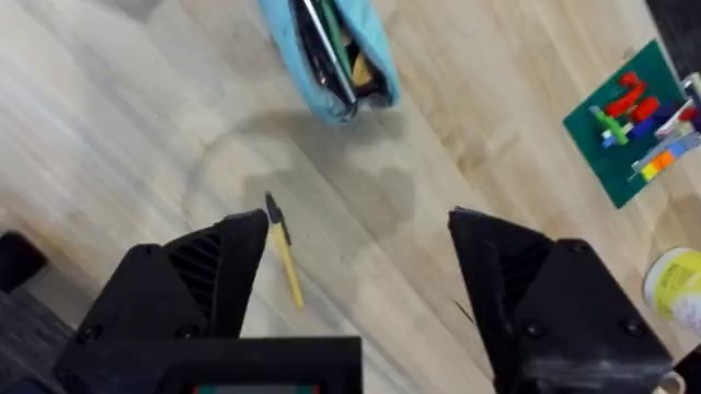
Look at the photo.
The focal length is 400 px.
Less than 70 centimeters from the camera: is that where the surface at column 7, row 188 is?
Yes
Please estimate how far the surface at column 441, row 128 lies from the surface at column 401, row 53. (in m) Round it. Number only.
0.10
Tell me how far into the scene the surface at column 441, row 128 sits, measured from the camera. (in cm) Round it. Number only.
47
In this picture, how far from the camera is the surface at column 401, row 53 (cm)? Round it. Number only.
45
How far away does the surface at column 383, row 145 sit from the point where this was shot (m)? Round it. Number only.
0.46
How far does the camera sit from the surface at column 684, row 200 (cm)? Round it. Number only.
57
